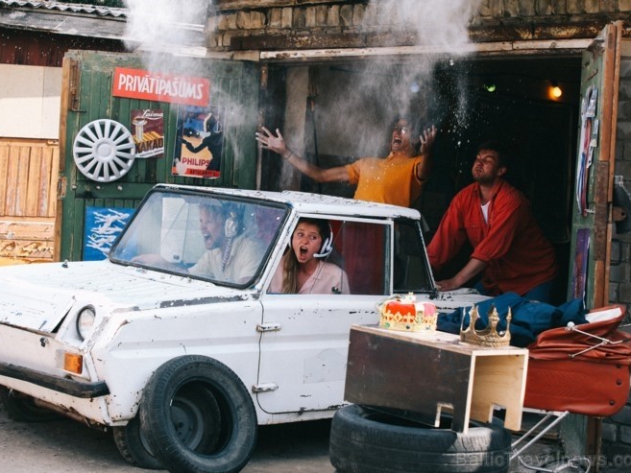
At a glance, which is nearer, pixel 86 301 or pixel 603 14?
pixel 86 301

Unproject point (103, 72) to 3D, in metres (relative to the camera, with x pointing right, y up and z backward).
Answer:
(-1.89, 1.46, -8.81)

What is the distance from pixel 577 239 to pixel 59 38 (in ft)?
28.5

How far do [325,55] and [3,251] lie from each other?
241 inches

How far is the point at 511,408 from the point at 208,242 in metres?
2.42

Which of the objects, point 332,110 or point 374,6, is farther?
point 332,110

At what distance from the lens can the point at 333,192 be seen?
10.5 meters

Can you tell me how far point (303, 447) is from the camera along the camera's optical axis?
6.51m

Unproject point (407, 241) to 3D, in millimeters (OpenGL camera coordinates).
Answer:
(638, -33, -6843)

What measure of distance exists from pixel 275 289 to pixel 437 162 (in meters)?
5.07

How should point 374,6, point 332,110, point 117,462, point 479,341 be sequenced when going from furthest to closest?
1. point 332,110
2. point 374,6
3. point 117,462
4. point 479,341

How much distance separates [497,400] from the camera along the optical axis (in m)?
4.79

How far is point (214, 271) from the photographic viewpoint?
6.14 metres

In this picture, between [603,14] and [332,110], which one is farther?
[332,110]

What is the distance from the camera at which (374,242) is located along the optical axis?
263 inches

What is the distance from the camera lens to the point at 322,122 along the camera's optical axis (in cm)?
1033

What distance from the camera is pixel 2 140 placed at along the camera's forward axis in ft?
43.2

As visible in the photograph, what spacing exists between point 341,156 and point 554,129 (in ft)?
7.74

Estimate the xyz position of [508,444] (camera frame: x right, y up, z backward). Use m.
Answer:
(0.94, -1.01, -4.80)

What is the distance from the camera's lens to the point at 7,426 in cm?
628

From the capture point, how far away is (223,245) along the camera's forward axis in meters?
6.27

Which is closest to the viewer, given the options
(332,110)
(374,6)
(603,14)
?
(603,14)

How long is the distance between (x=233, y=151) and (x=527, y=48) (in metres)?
2.97
